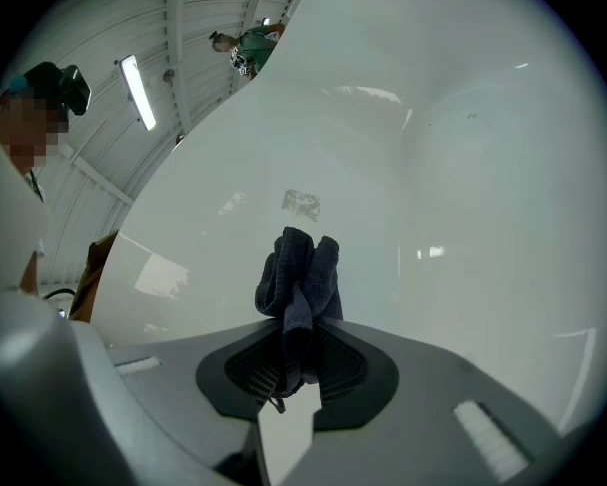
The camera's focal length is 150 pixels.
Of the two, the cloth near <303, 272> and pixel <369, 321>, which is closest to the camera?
cloth near <303, 272>
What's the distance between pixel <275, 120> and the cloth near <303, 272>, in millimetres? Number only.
329
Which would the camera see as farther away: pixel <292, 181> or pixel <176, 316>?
pixel <292, 181>
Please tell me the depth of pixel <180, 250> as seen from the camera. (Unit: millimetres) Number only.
167
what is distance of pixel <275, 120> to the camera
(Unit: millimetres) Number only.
268
